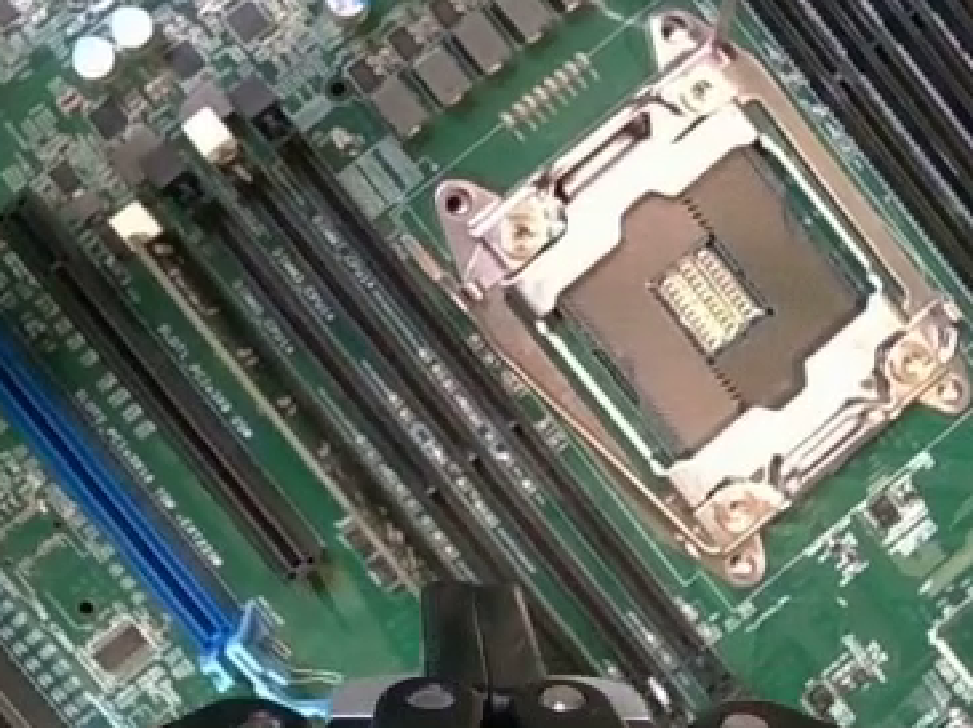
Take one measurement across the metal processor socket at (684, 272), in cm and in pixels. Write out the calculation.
Real span ≈ 8.3 cm
Opposite edges: (578, 145), (841, 461)
Span in the image = √((841 - 578)² + (461 - 145)²) = 411 px
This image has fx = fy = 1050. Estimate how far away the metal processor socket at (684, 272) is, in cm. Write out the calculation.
Distance from the camera = focal length · real span / span in the image = 1050 · 8.3 / 411 = 21.2 cm
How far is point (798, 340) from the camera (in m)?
0.21
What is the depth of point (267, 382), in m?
0.21
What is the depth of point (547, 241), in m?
0.21
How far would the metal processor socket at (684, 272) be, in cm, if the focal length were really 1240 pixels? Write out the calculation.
Distance from the camera = focal length · real span / span in the image = 1240 · 8.3 / 411 = 25.0 cm
